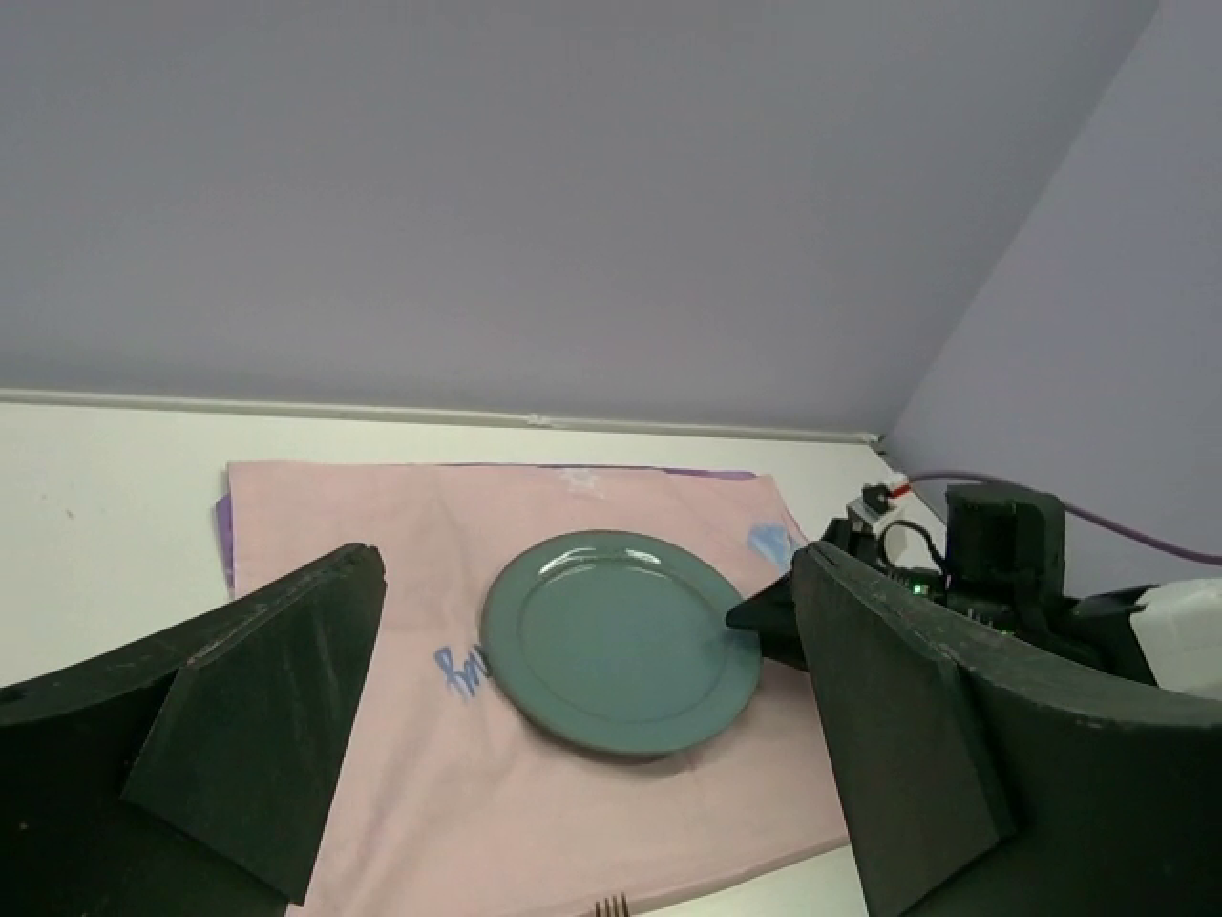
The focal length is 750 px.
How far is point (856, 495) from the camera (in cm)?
93.3
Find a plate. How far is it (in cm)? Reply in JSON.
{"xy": [608, 640], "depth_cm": 59.9}
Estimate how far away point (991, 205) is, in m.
0.884
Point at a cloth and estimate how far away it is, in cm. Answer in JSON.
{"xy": [464, 812], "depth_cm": 45.6}
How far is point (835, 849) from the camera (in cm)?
52.1
